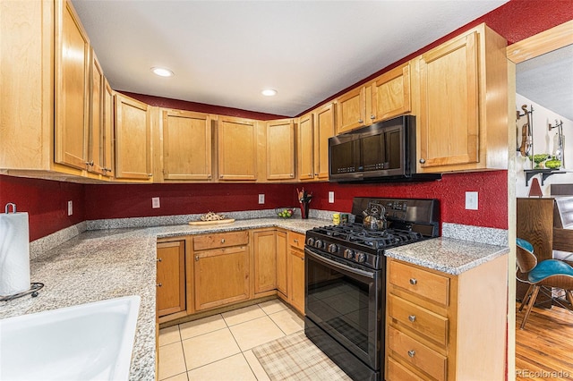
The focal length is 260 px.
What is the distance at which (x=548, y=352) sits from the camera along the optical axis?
6.91 ft

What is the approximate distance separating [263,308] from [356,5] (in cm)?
289

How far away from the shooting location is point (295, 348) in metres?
2.17

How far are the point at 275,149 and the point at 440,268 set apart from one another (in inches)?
94.5

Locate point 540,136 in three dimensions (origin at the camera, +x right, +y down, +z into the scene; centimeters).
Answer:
(350, -75, 353)

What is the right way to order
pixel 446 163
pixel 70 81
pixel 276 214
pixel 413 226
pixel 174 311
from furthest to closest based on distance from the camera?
pixel 276 214 → pixel 174 311 → pixel 413 226 → pixel 446 163 → pixel 70 81

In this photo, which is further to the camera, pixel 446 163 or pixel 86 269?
pixel 446 163

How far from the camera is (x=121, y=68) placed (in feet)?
7.62

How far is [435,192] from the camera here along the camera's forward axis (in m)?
2.07

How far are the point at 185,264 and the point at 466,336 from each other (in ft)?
7.51

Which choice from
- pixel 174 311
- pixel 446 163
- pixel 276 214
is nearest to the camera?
pixel 446 163

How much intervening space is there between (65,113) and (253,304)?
2586 mm

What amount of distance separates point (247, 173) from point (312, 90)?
1251 mm

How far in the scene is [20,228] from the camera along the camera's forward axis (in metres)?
1.01

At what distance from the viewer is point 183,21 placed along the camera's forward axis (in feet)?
5.65

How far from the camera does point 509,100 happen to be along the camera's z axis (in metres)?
1.68

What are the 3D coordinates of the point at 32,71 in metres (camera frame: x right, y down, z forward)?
(-0.94, -0.44, 0.95)

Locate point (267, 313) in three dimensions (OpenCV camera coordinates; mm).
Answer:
(-209, 1338, 2779)

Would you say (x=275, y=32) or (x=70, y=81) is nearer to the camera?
(x=70, y=81)

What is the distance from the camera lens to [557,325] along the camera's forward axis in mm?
2514

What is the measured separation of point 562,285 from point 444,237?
1669 millimetres

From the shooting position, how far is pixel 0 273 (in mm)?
984
